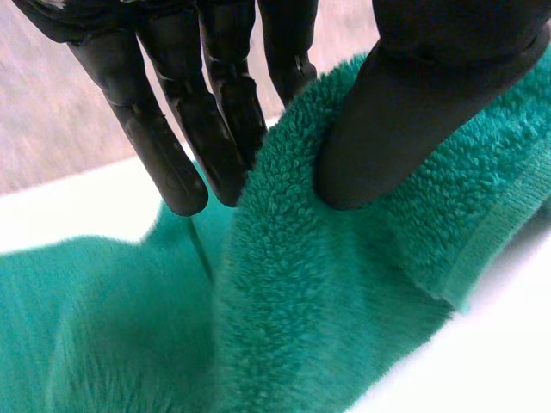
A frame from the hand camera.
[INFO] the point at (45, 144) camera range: 508 mm
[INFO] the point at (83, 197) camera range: 473 mm
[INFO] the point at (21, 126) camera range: 486 mm
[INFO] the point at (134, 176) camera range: 513 mm
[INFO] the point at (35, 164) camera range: 511 mm
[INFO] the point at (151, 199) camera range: 438 mm
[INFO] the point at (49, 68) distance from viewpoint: 479 mm
